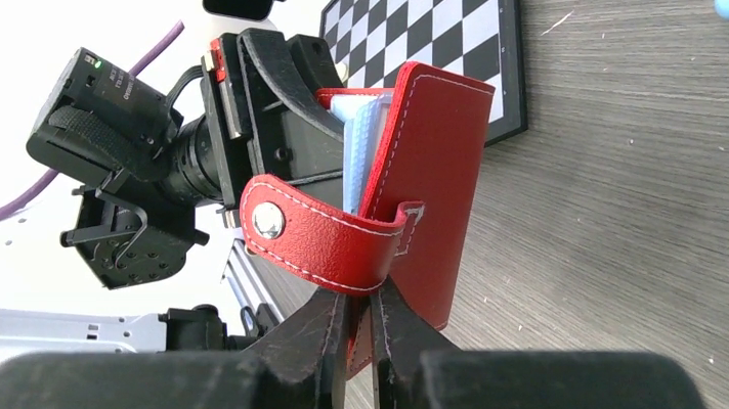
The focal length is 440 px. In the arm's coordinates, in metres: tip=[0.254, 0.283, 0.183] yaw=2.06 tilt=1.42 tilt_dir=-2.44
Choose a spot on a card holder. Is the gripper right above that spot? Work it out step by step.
Card holder: pixel (340, 247)
Where the gripper would land: (615, 335)
Gap right in the picture ≈ 0.033 m (as if seen from straight overhead; perspective puts the point's pixel left of the landing spot)
Gap up in the picture ≈ -0.008 m (as if seen from straight overhead; perspective puts the point's pixel above the landing spot)
Picture right, in the arm's axes = (cos(yaw), sin(yaw)) = (cos(2.06), sin(2.06)) = (-0.470, 0.883)
Picture up, in the arm's axes = (-sin(yaw), cos(yaw)) = (-0.883, -0.470)
Move = gap right × picture right + gap up × picture up = 0.033 × (-0.470, 0.883) + (-0.008) × (-0.883, -0.470) = (-0.008, 0.033) m
Goal = tip + move = (0.254, 0.283) + (-0.008, 0.033) = (0.246, 0.316) m
Distance to move = √((-0.008)² + 0.033²) = 0.034 m
Lined up (within 0.02 m)? 0.034 ≥ 0.02, so no
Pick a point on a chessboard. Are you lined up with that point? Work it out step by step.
Chessboard: pixel (443, 25)
Where the gripper would land: (615, 335)
Gap right in the picture ≈ -0.069 m
Gap up in the picture ≈ 0.277 m
Picture right, in the arm's axes = (cos(yaw), sin(yaw)) = (cos(2.06), sin(2.06)) = (-0.470, 0.883)
Picture up, in the arm's axes = (-sin(yaw), cos(yaw)) = (-0.883, -0.470)
Move = gap right × picture right + gap up × picture up = -0.069 × (-0.470, 0.883) + 0.277 × (-0.883, -0.470) = (-0.212, -0.191) m
Goal = tip + move = (0.254, 0.283) + (-0.212, -0.191) = (0.042, 0.092) m
Distance to move = √((-0.212)² + (-0.191)²) = 0.285 m
Lined up (within 0.02 m)? 0.285 ≥ 0.02, so no
